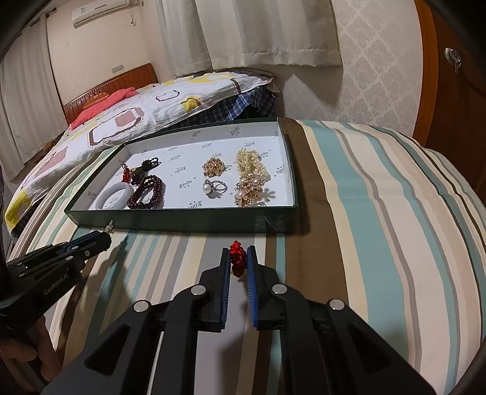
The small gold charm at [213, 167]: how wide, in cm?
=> about 3.1 centimetres
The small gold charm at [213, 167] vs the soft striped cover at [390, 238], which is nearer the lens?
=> the soft striped cover
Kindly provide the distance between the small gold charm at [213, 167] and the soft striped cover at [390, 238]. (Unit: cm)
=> about 23.3 centimetres
